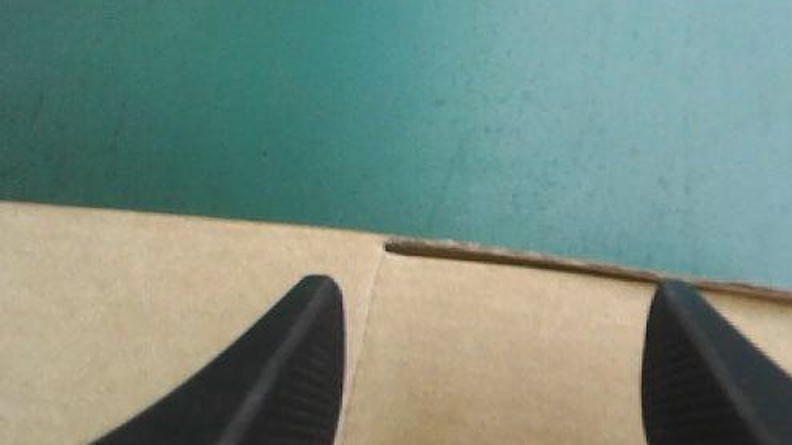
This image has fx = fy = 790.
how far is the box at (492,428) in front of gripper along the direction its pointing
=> Roughly 29 mm
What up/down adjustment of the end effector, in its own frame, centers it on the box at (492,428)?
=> Down: 44 mm
